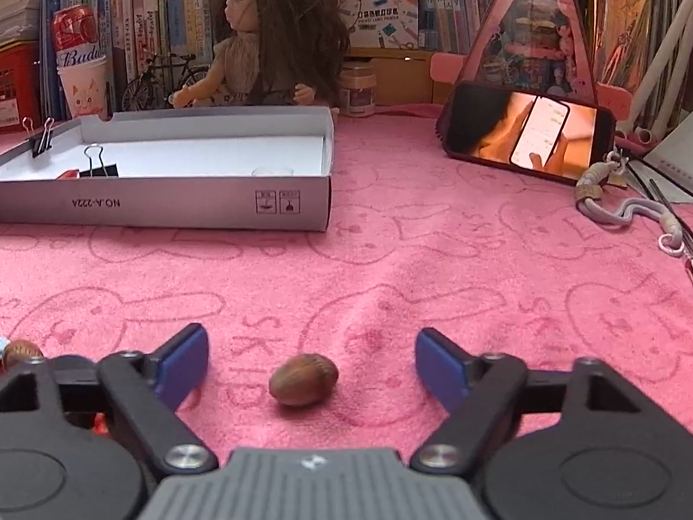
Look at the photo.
- In a y-up frame laid over the photo, is the y component of the offset vector from the brown nut at (306, 378) toward the phone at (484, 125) positive or negative?
A) negative B) positive
- B
- With pixel x growing to the right, is the x of the phone minus the x of the brown nut at (306, 378) positive or negative?
A) positive B) negative
- A
- If a zoomed-in crop is centered on the brown nut at (306, 378) and I want it on the black binder clip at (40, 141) instead, which way do I slide the crop, right or left?
A) left B) right
- A
- If the phone is handed over to where the black binder clip sits, which way does it travel in the image, left or right?
A) right B) left
- B
- Scanning the photo from top to bottom, do you reach the brown nut at (306, 378) after the black binder clip?
A) yes B) no
- A
- Suppose a sound pulse were emitted from the camera. Which would it hit sooner, the brown nut at (306, 378) or the black binder clip?
A) the black binder clip B) the brown nut
- B
